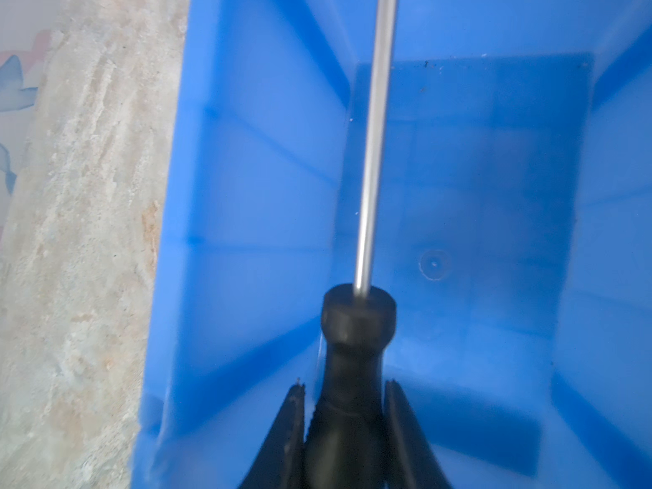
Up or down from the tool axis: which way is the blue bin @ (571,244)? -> up
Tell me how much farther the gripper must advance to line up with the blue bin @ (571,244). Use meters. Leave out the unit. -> 0.065
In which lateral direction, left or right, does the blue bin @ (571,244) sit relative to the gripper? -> right
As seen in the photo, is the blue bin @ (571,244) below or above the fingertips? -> above
